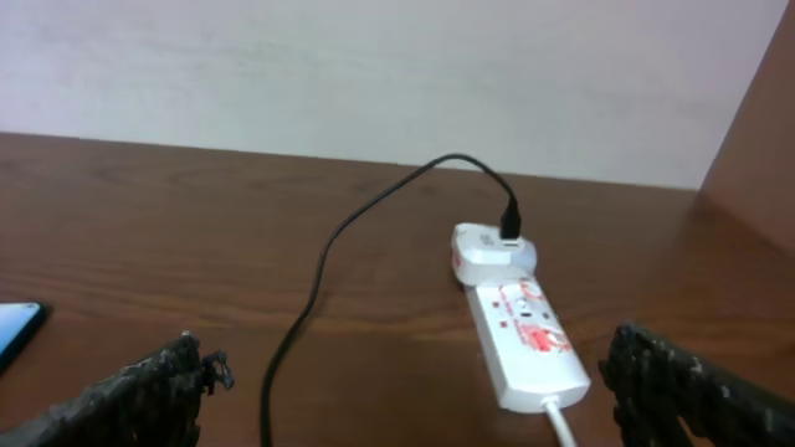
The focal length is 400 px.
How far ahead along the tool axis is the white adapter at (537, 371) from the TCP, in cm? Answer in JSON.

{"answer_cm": 13.9}

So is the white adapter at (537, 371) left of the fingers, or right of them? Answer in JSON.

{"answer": "right"}

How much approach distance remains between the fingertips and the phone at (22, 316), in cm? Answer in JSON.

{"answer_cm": 16.6}

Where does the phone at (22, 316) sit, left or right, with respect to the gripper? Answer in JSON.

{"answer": "left"}

